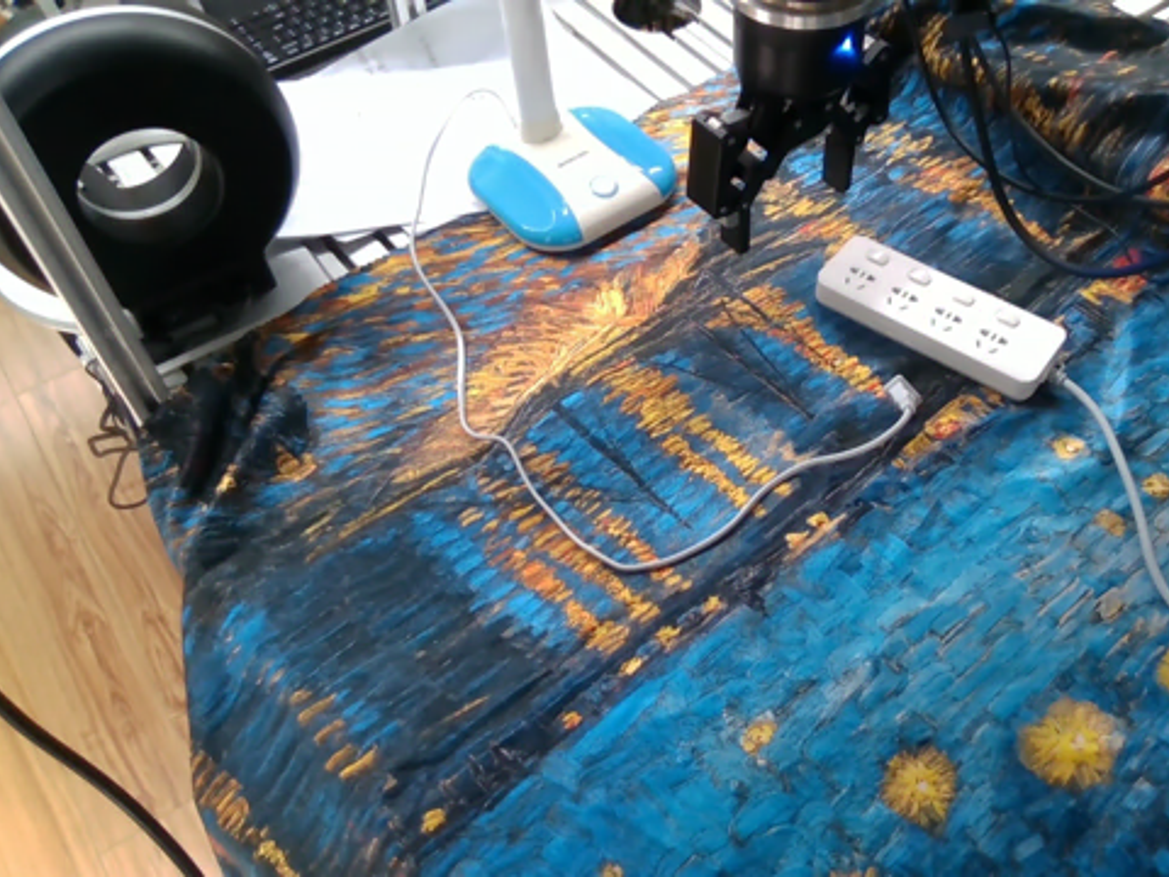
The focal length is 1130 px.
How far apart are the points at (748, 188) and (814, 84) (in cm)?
8.0
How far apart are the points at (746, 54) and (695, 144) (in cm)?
5.9
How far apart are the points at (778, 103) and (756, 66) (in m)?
0.03
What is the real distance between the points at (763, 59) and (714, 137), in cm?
5.0
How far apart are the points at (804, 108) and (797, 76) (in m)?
0.05
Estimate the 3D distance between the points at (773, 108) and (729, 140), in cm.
3.5
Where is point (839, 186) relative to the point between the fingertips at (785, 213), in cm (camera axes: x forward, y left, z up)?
1.3, -3.6, 2.1
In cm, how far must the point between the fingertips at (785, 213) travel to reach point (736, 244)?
4.8
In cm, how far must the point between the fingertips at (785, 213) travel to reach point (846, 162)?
5.1
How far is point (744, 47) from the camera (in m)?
0.63
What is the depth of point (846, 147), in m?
0.73
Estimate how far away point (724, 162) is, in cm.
64.8
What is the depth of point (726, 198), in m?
0.67
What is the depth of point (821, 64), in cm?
61.7
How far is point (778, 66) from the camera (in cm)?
61.8
